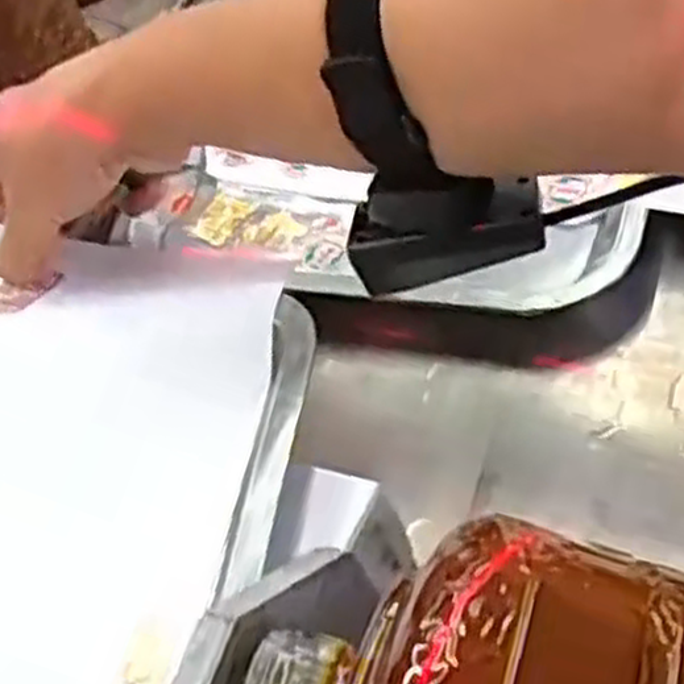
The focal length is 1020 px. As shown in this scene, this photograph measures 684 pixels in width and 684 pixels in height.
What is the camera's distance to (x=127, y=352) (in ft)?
1.371

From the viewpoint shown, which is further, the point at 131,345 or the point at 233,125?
the point at 131,345

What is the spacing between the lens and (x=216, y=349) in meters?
0.417

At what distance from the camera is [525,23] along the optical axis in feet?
0.921

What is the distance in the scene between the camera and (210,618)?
0.229m

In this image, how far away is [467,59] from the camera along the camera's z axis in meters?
0.296

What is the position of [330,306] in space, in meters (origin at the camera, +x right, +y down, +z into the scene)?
(-0.005, -0.016, 0.445)

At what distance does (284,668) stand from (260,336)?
0.674 ft

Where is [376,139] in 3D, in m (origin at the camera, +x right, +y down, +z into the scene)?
(0.011, -0.067, 0.328)

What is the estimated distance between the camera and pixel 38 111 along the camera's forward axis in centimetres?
38.5

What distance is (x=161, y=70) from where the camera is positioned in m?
0.349

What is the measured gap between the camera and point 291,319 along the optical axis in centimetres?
37.6

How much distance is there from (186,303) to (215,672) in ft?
0.733

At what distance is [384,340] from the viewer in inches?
17.70

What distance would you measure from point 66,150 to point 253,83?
8.7cm

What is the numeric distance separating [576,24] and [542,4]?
12 millimetres

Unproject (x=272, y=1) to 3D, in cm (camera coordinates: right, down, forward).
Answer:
(-2.4, -11.5, 33.5)

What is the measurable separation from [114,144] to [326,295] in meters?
0.113

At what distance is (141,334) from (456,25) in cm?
19.3
